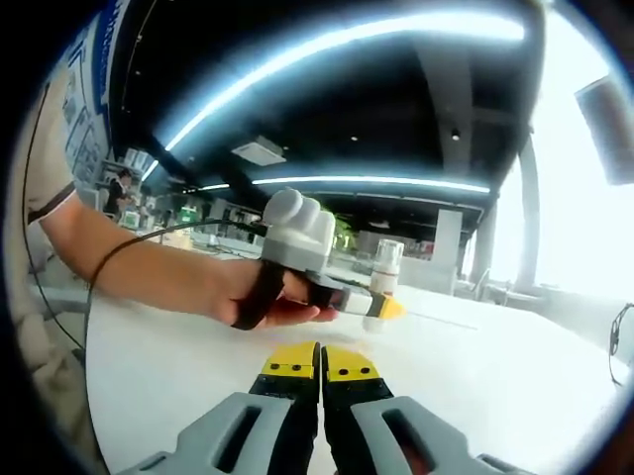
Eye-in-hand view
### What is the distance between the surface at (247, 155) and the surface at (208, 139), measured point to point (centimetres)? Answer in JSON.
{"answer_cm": 93.9}

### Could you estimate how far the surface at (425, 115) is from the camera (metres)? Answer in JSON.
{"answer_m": 2.001}

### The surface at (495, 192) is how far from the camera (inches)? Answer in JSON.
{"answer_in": 117.0}

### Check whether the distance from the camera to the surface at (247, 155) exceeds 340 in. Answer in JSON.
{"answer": false}

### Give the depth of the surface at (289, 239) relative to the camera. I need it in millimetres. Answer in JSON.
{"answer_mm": 191}

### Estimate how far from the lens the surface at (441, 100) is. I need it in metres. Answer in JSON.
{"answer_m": 1.655}

